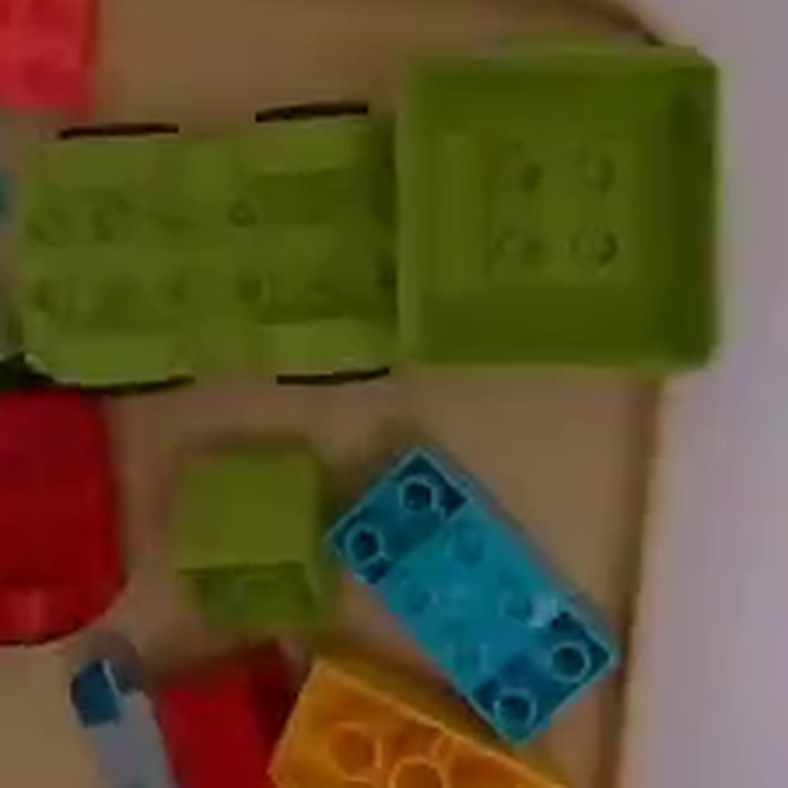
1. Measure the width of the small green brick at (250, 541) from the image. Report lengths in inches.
1.4 in
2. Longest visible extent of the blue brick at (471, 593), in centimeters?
6.5 cm
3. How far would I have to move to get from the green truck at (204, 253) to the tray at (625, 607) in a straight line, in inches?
5.0 in
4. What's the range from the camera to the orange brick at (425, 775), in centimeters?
30.4 cm
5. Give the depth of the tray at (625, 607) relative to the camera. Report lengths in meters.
0.318 m
